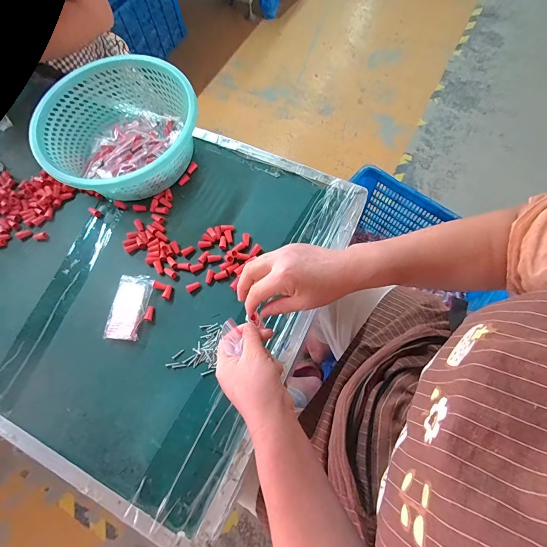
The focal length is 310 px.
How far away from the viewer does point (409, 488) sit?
203 mm

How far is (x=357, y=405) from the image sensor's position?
0.351 metres

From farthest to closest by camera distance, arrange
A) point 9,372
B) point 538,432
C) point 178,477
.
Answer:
point 9,372 > point 178,477 > point 538,432

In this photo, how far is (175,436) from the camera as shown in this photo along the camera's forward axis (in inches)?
16.95

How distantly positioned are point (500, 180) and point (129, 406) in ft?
6.056

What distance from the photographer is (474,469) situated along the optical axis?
17.1 centimetres

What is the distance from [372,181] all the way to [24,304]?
3.407 feet

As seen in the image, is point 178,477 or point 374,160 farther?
point 374,160

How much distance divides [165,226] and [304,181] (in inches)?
10.37

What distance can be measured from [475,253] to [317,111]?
1536mm

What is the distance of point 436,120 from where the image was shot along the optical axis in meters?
1.620

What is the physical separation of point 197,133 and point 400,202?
0.785 m

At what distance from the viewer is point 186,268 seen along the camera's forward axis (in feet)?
1.689

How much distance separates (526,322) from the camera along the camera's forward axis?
20.3 cm

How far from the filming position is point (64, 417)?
0.444m

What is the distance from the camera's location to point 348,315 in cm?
59.0

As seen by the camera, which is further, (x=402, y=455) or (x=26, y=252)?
(x=26, y=252)

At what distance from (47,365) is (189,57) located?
2088 millimetres

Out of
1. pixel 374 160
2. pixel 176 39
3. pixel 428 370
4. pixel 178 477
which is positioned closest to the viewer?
pixel 428 370

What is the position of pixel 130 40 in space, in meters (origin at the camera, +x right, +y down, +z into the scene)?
(-0.748, -1.220, 1.620)

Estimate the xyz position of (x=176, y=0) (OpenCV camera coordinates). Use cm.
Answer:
(-54.8, -153.9, 174.1)

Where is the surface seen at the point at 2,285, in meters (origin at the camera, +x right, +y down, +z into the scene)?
(-0.467, 0.020, 0.533)
